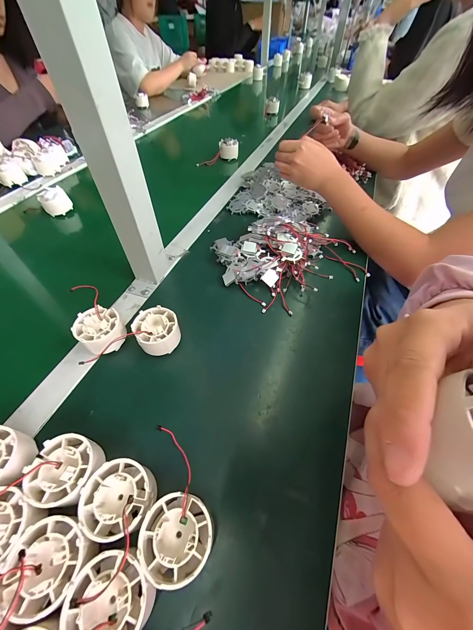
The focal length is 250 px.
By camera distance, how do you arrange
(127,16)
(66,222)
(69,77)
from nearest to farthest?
(69,77) < (66,222) < (127,16)

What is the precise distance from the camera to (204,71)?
4.556 ft

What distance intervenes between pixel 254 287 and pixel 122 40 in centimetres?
167.1

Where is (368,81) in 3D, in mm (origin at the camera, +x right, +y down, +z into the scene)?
(373, -662, 708)

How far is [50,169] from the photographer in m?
0.648

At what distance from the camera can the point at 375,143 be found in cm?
60.1

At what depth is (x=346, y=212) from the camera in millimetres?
436

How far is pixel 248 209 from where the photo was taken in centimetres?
51.0

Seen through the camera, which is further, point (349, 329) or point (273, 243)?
point (273, 243)

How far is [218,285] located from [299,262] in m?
0.130

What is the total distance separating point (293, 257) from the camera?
0.379 metres

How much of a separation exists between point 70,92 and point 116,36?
5.243 ft

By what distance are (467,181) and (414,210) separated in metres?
0.395

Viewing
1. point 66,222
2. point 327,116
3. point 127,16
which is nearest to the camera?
point 327,116

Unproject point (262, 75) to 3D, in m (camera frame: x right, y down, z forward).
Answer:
(0.158, -1.480, 1.545)

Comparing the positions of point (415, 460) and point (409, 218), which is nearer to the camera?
point (415, 460)

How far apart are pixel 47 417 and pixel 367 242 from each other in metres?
0.514

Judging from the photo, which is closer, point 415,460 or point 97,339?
point 415,460

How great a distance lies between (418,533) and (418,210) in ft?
3.247

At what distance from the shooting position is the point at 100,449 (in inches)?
9.33

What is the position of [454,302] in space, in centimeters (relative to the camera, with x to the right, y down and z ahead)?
(16.0, -1.0, 18.4)

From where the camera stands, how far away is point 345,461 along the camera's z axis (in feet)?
1.091

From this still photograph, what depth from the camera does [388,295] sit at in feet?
1.926
